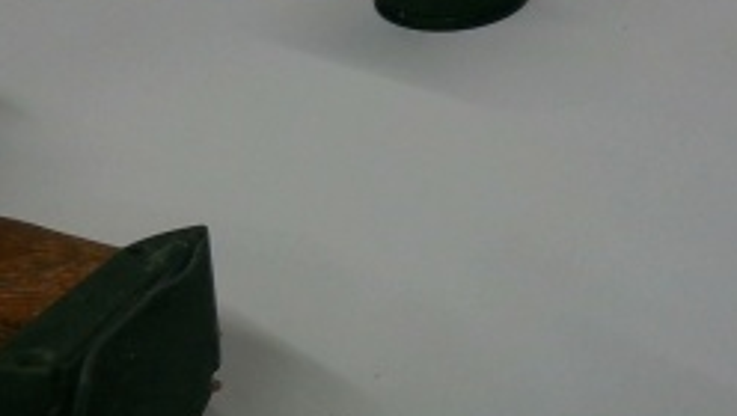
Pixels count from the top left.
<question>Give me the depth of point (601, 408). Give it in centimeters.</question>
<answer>15.7</answer>
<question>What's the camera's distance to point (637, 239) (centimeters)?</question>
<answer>19.7</answer>
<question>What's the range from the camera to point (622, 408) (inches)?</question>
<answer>6.1</answer>
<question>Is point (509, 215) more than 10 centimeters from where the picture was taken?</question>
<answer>Yes</answer>
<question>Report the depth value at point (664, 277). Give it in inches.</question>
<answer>7.2</answer>
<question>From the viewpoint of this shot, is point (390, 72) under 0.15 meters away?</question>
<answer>No</answer>
